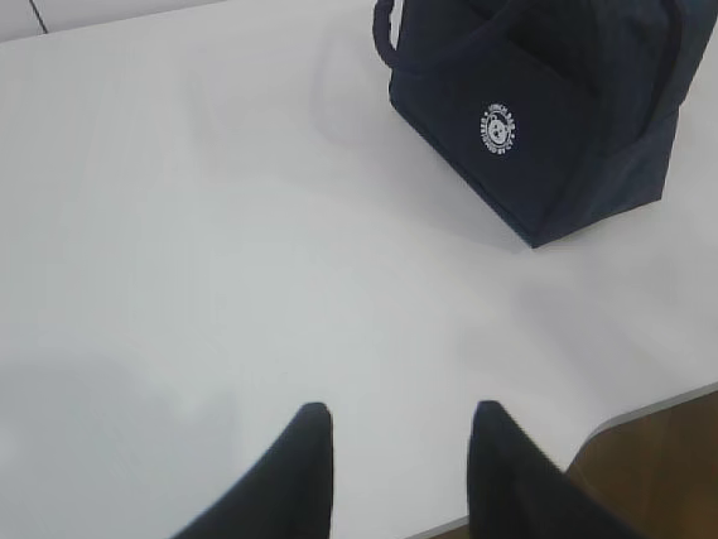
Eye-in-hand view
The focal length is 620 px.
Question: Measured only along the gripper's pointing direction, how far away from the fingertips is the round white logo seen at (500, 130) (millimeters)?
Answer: 339 mm.

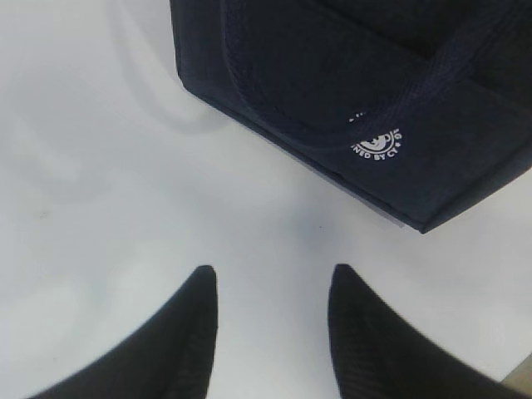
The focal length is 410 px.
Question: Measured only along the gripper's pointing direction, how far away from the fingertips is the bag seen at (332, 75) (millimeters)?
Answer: 132 mm.

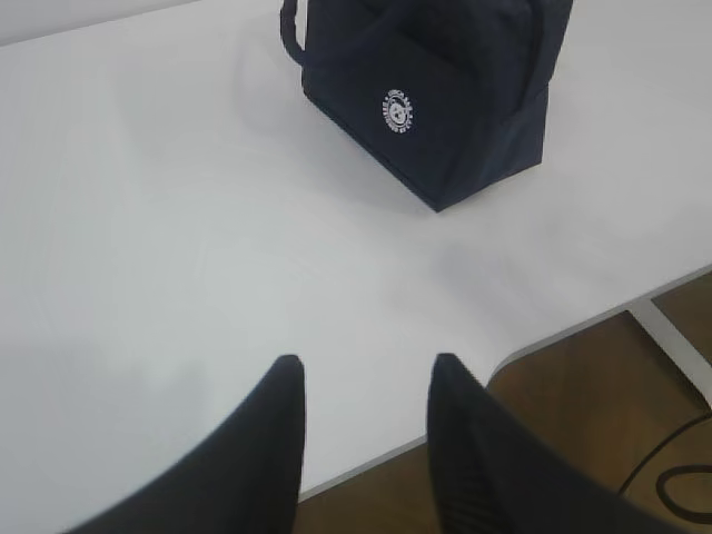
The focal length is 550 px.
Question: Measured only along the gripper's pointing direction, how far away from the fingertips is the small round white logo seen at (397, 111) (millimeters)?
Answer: 350 mm.

